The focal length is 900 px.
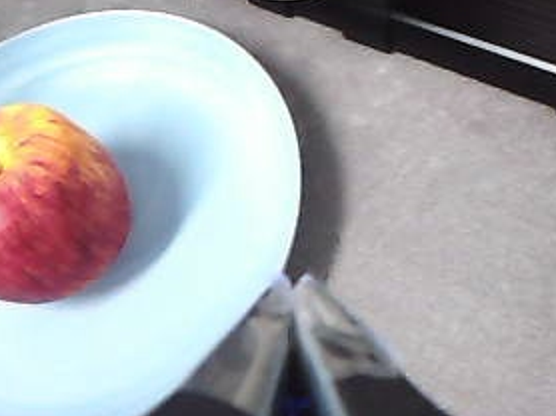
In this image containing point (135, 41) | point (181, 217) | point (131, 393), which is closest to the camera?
point (131, 393)

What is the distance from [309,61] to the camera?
39.9 centimetres

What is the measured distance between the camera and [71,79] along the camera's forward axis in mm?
416

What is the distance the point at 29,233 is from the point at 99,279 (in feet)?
0.18

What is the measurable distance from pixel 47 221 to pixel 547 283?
179 mm

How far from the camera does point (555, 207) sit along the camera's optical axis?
1.110ft

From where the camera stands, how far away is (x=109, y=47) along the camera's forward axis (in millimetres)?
412

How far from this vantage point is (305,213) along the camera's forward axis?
365 mm

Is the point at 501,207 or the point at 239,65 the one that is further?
the point at 239,65

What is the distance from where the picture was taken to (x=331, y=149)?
0.38 metres

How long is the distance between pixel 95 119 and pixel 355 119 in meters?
0.12

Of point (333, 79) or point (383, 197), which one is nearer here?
point (383, 197)

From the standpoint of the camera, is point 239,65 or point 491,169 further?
point 239,65

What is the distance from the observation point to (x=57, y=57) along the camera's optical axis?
1.366ft

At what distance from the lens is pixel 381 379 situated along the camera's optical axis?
0.10 m

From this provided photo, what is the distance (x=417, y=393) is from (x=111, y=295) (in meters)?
0.28

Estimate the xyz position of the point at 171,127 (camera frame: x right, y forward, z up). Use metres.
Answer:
(-0.047, 0.394, 0.036)

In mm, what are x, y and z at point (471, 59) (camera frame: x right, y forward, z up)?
(79, 363, 61)

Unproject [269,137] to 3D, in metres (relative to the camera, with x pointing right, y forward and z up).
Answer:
(-0.004, 0.367, 0.029)

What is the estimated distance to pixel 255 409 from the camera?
0.10m

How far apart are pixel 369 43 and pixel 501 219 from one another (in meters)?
0.10

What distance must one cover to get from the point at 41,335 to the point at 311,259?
11.1 centimetres

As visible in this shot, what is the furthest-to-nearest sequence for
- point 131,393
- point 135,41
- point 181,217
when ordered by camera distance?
point 135,41 → point 181,217 → point 131,393
